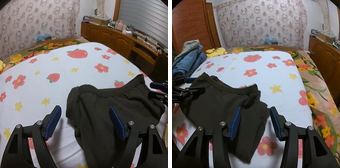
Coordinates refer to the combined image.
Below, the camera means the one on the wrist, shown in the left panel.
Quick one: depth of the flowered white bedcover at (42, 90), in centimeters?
15.9 centimeters
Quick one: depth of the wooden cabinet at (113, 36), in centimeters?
110.5 centimeters
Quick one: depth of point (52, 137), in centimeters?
10.0 centimeters
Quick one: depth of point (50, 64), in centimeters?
22.3 centimeters
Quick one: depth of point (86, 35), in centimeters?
163.8 centimeters
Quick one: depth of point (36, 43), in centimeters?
135.2 centimeters
